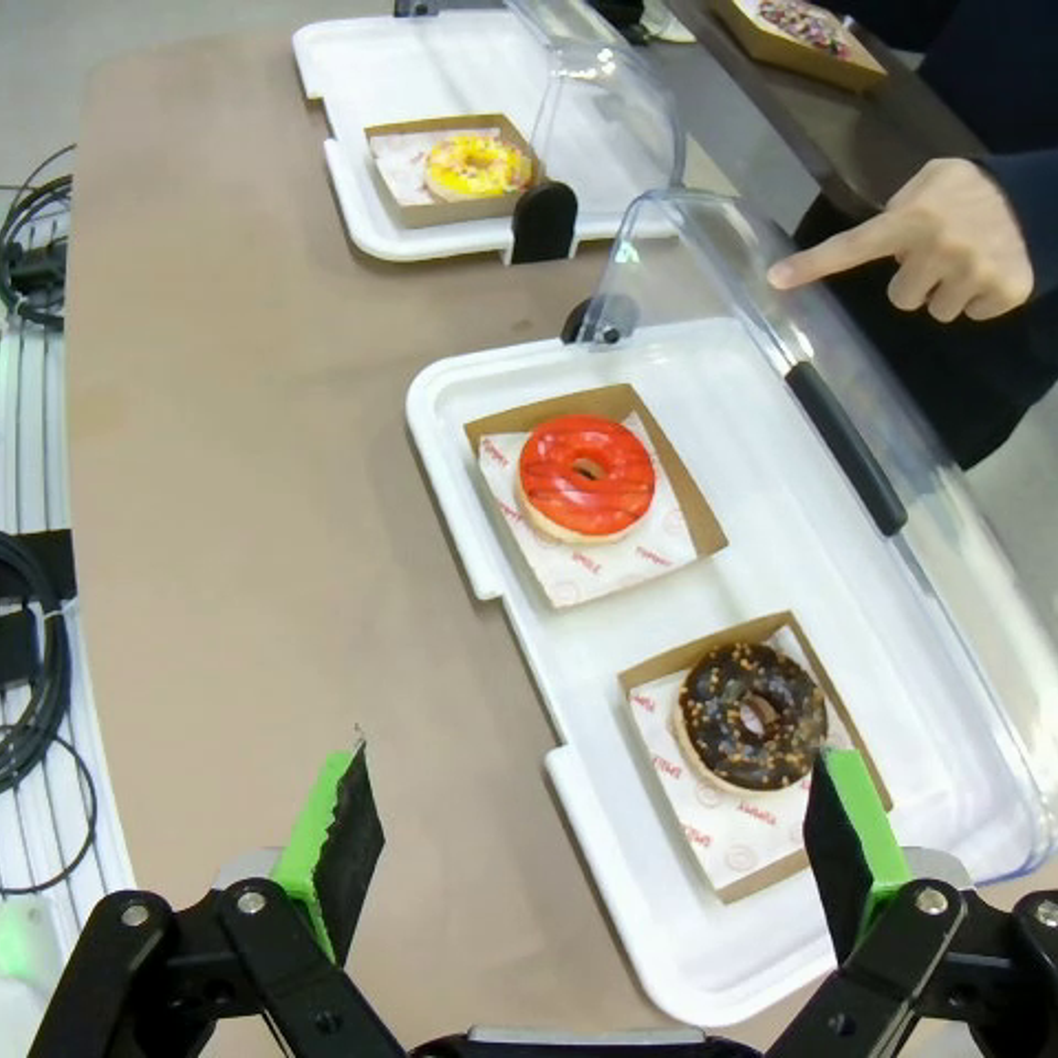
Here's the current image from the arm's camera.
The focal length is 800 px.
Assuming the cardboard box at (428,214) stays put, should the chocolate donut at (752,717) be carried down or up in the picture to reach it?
Up
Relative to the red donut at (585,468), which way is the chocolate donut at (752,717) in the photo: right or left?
Right
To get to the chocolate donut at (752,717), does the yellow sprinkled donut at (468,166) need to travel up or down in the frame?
Down
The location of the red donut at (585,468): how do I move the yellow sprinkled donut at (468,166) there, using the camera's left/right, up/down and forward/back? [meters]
Right: 0.101 m, then down: 0.286 m, then back: 0.126 m
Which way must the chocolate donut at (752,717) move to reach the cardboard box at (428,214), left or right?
Left
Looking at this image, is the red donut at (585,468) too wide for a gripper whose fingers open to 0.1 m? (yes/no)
No
